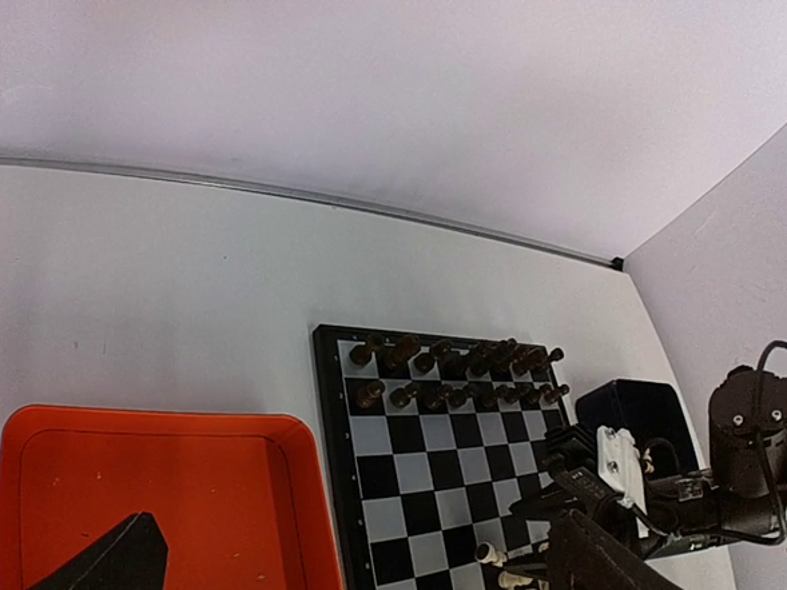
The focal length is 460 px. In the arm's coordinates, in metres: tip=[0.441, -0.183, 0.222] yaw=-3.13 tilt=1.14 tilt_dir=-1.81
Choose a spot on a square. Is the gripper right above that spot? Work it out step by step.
Square: pixel (413, 466)
Spot straight below the gripper: (197, 573)
Error right in the image: about 0.151 m
Error up in the image: about 0.093 m
Image right, in the arm's axes = (cos(yaw), sin(yaw)) = (cos(-3.13), sin(-3.13)) = (-1.000, -0.012)
Image up, in the arm's axes = (-sin(yaw), cos(yaw)) = (0.012, -1.000)
Move = error right * image right + error up * image up = 0.151 * (-1.000, -0.012) + 0.093 * (0.012, -1.000) = (-0.150, -0.095) m
New position = tip + move = (0.441, -0.183) + (-0.150, -0.095) = (0.291, -0.278) m
Distance to move = sqrt((-0.150)^2 + (-0.095)^2) = 0.178 m
Lined up (within 0.02 m)? 0.178 >= 0.02, so no
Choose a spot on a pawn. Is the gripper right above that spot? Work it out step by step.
Pawn: pixel (369, 393)
Spot straight below the gripper: (197, 573)
Error right in the image: about 0.104 m
Error up in the image: about 0.140 m
Image right, in the arm's axes = (cos(yaw), sin(yaw)) = (cos(-3.13), sin(-3.13)) = (-1.000, -0.012)
Image up, in the arm's axes = (-sin(yaw), cos(yaw)) = (0.012, -1.000)
Move = error right * image right + error up * image up = 0.104 * (-1.000, -0.012) + 0.140 * (0.012, -1.000) = (-0.102, -0.141) m
New position = tip + move = (0.441, -0.183) + (-0.102, -0.141) = (0.339, -0.324) m
Distance to move = sqrt((-0.102)^2 + (-0.141)^2) = 0.174 m
Lined up (within 0.02 m)? 0.174 >= 0.02, so no
